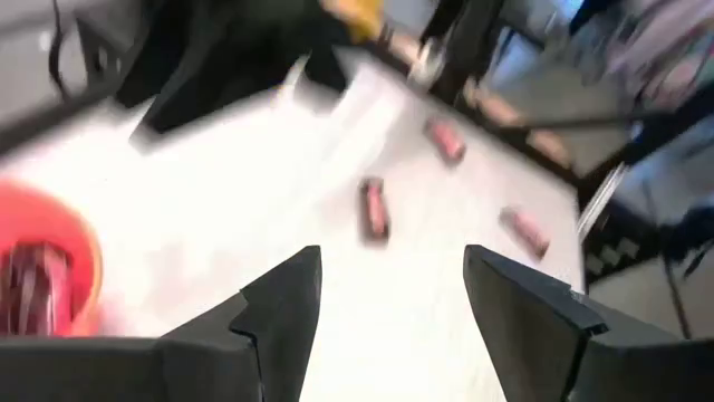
What's the left-right separation from the fingertips to the orange bucket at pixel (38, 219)? -> 231 millimetres left
The orange bucket: how far in front of the fingers, along the direction the hand points? -> 129 millimetres
